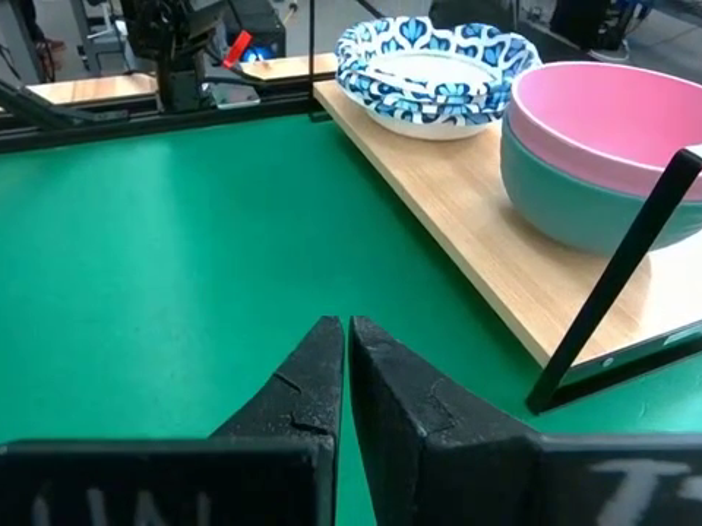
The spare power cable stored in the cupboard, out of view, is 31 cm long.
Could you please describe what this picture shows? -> A black two-fingered gripper is above a green surface, with a wooden board to the right holding stacked pink and teal bowls and some blue-and-white patterned dishes, and assorted equipment in the background.
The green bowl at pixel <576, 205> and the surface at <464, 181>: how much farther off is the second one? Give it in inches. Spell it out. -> four inches
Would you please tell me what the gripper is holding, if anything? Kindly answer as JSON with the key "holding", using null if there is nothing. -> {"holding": null}
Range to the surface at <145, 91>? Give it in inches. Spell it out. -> twenty-three inches
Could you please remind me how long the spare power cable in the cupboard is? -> 31 cm
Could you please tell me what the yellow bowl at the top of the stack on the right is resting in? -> The top bowl is actually pink, not yellow, and it is resting in a teal bowl.
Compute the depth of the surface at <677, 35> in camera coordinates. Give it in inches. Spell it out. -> one hundred twenty-seven inches
